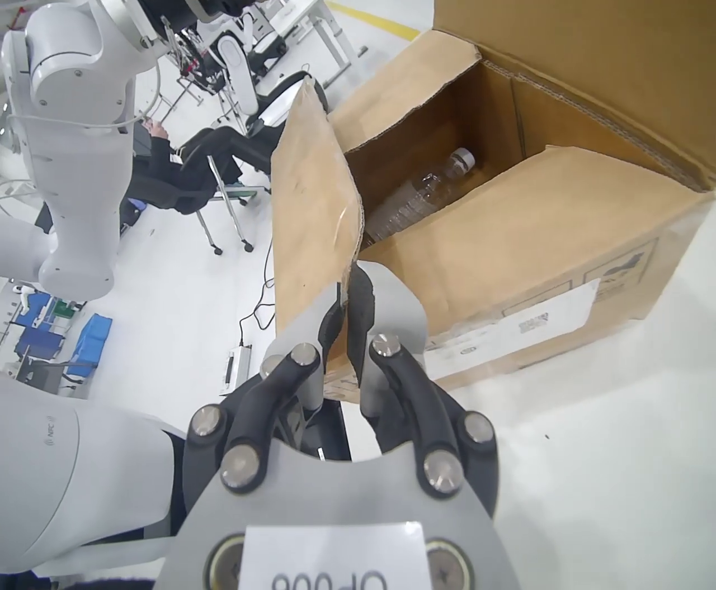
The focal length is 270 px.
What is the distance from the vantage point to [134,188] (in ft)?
4.727

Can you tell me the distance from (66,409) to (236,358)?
1149mm

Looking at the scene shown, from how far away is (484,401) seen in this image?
0.243 metres

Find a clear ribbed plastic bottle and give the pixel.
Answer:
(415, 201)

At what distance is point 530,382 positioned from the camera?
22.7 centimetres

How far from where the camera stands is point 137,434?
401 millimetres

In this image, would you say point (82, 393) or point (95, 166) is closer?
point (95, 166)

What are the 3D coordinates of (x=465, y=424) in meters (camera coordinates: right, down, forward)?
(0.031, 0.037, 0.069)

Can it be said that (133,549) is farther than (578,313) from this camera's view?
Yes

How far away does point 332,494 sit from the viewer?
0.056 meters

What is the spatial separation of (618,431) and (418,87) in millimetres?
319

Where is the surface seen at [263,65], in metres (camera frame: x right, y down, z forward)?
(-1.264, -3.364, 3.914)

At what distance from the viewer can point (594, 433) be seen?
0.188 m

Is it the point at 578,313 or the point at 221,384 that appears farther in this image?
the point at 221,384

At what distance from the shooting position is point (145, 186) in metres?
1.445

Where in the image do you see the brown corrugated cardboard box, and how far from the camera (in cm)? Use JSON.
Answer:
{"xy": [560, 263], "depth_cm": 12.5}

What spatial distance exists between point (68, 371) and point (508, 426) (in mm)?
4126

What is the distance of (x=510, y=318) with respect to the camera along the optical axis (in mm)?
146

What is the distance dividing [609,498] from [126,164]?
565 millimetres
